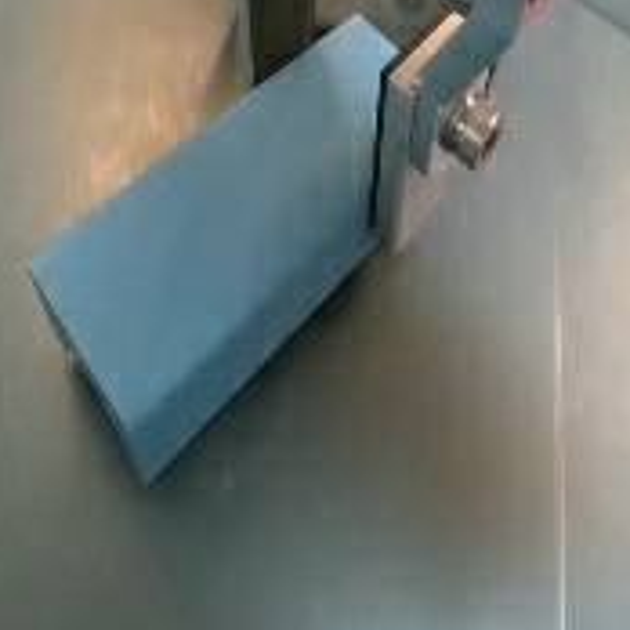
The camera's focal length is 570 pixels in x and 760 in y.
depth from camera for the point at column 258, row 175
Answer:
Roughly 5.0 inches from the viewpoint.
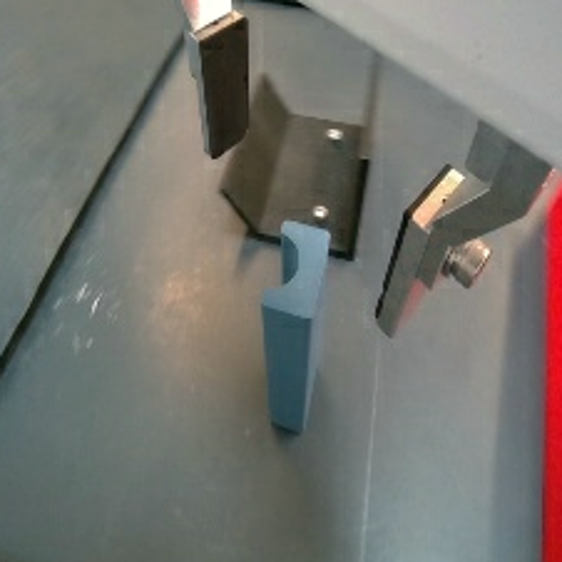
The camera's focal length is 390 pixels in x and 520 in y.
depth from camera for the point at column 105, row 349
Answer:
Roughly 10.7 inches from the viewpoint.
